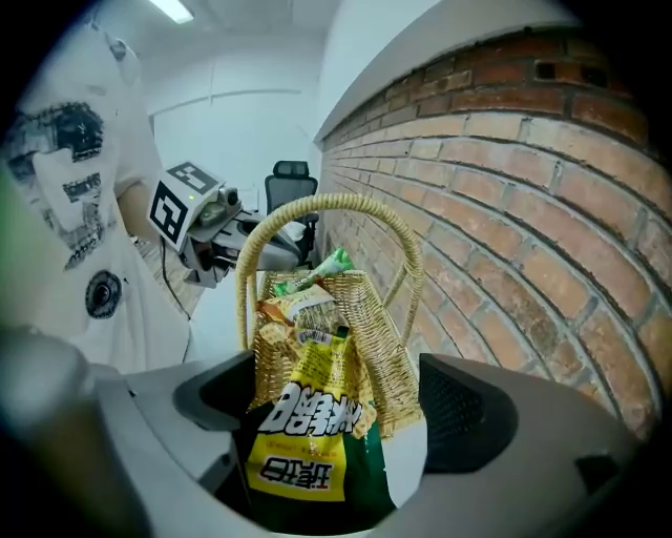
Comparing the handle at (326, 200) with the basket at (383, 337), the nearer to the camera is the handle.
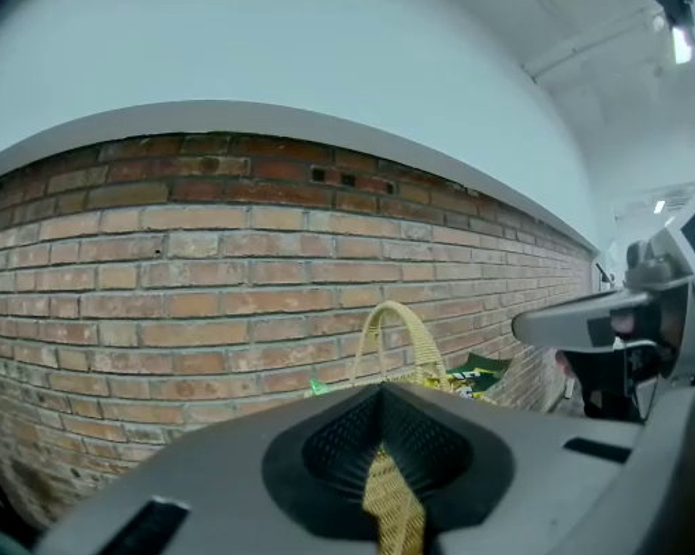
Comparing pixel (416, 282) with pixel (242, 148), the nearer to the camera is pixel (242, 148).
